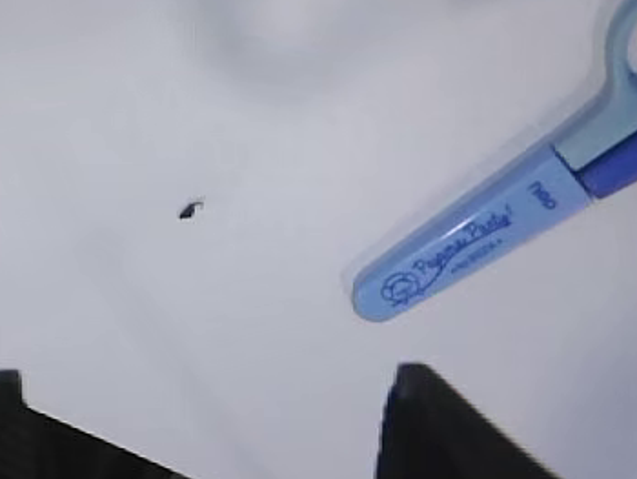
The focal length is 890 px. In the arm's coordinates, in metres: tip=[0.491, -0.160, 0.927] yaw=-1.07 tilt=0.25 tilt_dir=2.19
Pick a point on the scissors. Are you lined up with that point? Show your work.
Scissors: pixel (628, 139)
Going straight down, the gripper lands at: (313, 87)
Gap right in the image ~ 0.077 m
Gap up in the image ~ -0.005 m
Image right, in the arm's axes = (cos(yaw), sin(yaw)) = (cos(-1.07), sin(-1.07)) = (0.480, -0.877)
Image up, in the arm's axes = (-sin(yaw), cos(yaw)) = (0.877, 0.480)
Move = gap right * image right + gap up * image up = 0.077 * (0.480, -0.877) + (-0.005) * (0.877, 0.480) = (0.033, -0.070) m
New position = tip + move = (0.491, -0.160) + (0.033, -0.070) = (0.524, -0.230) m
Length of the move = sqrt(0.033**2 + (-0.070)**2) = 0.077 m
Lined up (within 0.02 m)? 0.077 >= 0.02, so no
